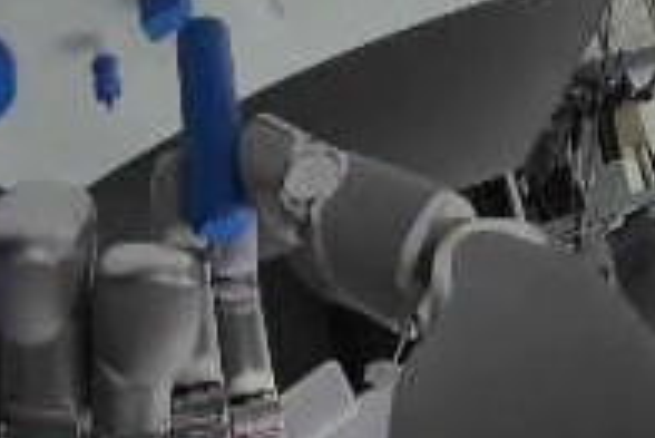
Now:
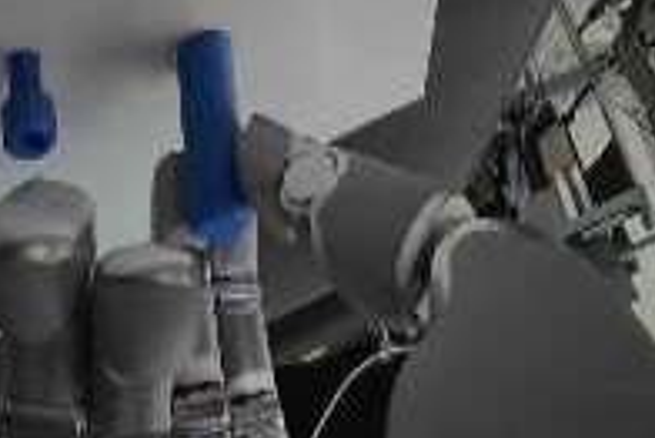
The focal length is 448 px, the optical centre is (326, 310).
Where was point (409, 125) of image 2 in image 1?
[529, 12]
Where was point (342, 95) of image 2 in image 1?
out of view
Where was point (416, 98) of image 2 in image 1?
out of view
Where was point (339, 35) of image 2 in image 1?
out of view
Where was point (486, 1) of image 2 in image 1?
out of view
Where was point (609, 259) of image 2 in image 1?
out of view
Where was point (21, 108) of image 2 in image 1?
out of view
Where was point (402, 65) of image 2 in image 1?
out of view
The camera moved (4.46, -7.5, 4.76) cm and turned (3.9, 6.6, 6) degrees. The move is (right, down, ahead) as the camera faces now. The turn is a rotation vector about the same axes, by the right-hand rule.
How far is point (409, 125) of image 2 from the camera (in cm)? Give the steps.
In image 1: (529, 12)
Lens distortion: too large to triangulate
Depth ≈ 24.6 cm
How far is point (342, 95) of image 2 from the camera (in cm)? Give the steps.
In image 1: out of view, so can't triangulate
Depth ≈ 18.7 cm
